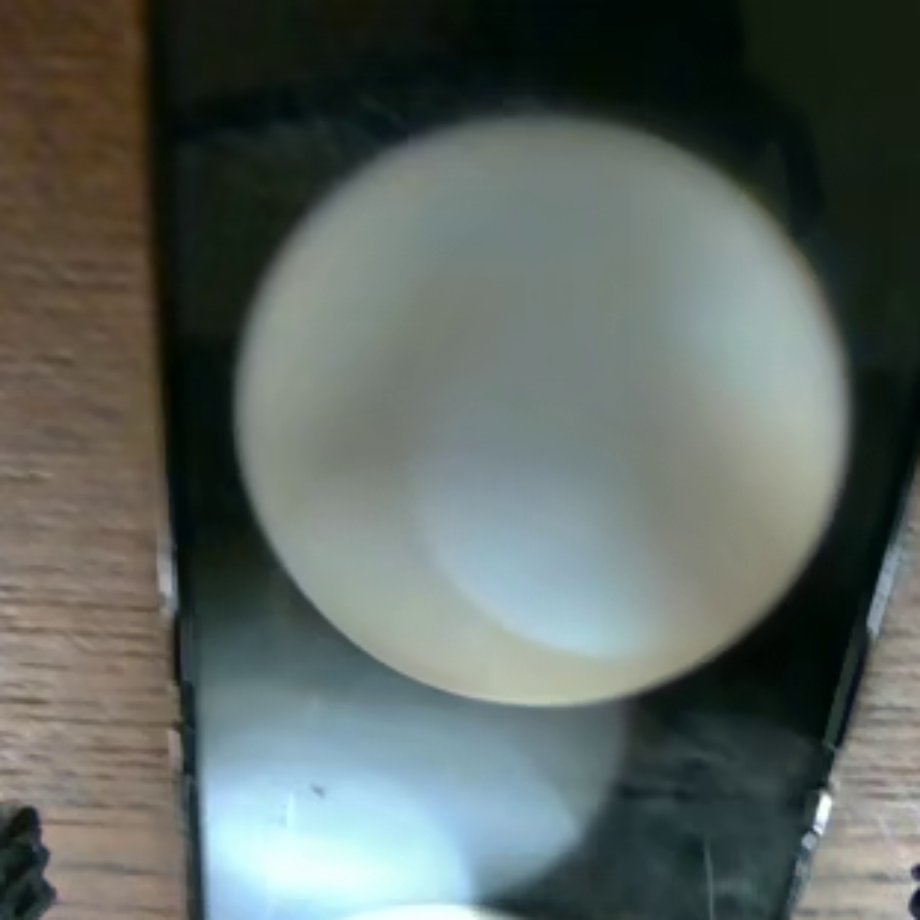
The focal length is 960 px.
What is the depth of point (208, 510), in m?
0.103
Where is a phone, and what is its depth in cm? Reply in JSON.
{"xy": [498, 877], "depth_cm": 11.7}
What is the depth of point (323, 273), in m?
0.092
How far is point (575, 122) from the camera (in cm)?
8.6
